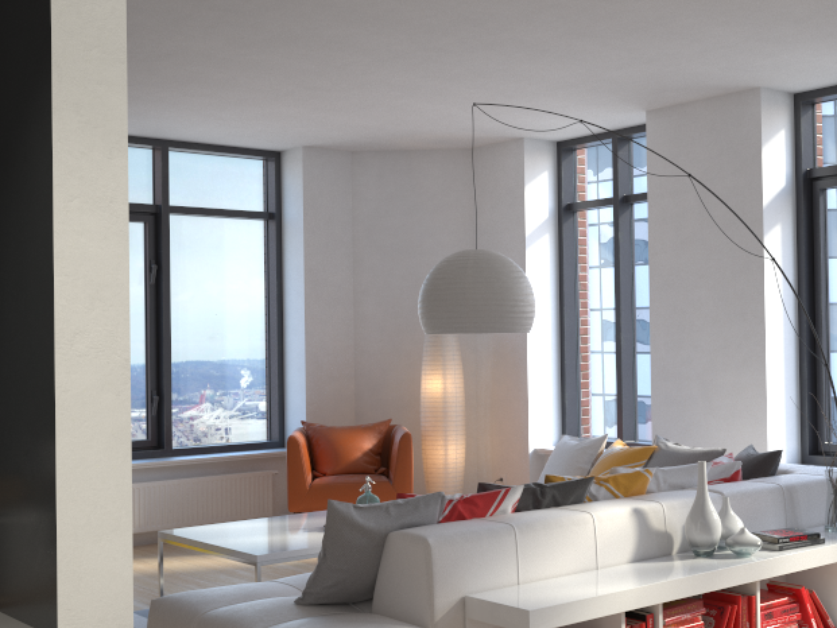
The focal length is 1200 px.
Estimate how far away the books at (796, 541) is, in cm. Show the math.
Opposite edges: (761, 542), (822, 535)
True size: about 27.3 cm
Size in the image = sqrt((822 - 761)^2 + (542 - 535)^2) = 61 px
Distance = focal length * true size / size in the image = 1200 * 27.3 / 61 = 537.0 cm
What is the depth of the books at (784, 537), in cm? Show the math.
Opposite edges: (760, 540), (823, 535)
True size: about 28.0 cm
Size in the image = sqrt((823 - 760)^2 + (540 - 535)^2) = 63 px
Distance = focal length * true size / size in the image = 1200 * 28.0 / 63 = 533.3 cm
